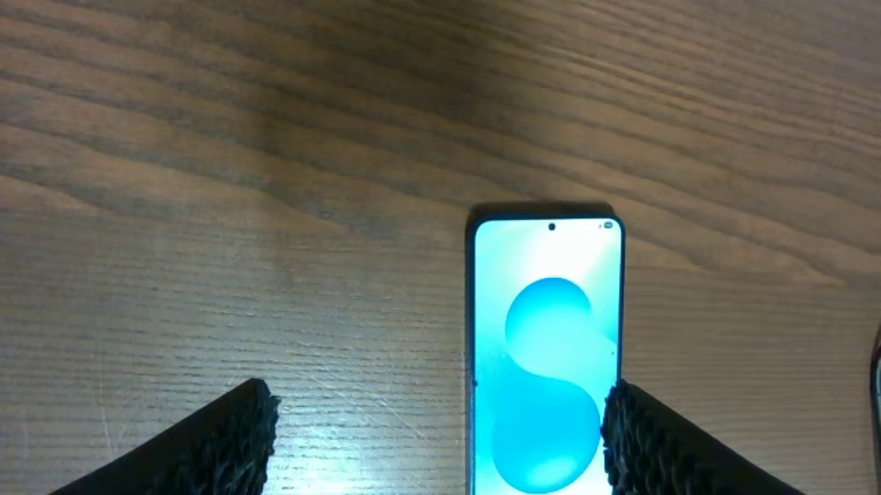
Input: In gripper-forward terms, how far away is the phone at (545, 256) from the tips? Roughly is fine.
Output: Approx. 107 millimeters.
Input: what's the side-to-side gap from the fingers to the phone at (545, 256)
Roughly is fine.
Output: Right by 46 millimeters.
